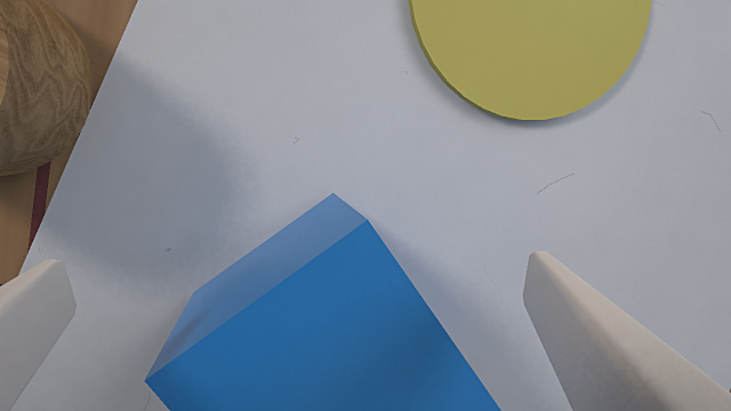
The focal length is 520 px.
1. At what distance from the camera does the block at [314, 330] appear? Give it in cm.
11.0 centimeters, roughly.
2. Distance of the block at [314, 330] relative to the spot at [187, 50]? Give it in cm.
About 10.1 centimeters apart.
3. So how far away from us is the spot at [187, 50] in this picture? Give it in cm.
Maybe 16.1 centimeters.
